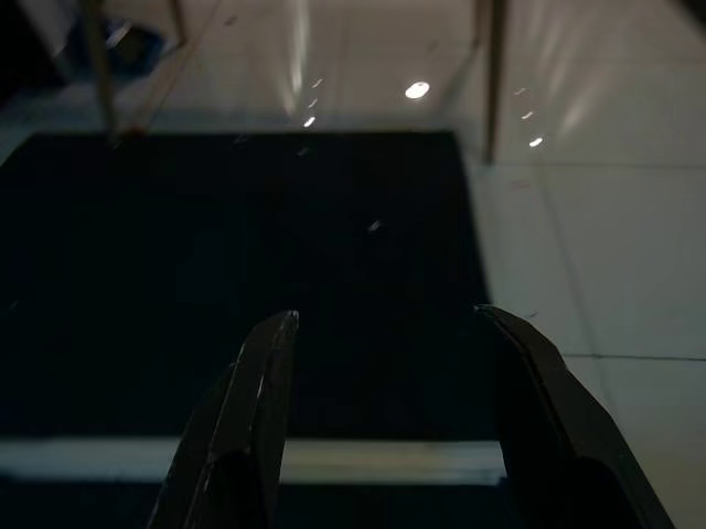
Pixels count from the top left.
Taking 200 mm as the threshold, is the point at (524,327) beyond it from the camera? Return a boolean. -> false
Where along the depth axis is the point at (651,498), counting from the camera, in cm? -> approximately 6.0 cm
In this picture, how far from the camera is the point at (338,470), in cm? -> approximately 76.5 cm
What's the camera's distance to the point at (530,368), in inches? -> approximately 3.1 in
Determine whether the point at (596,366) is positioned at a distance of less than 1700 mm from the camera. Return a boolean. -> true
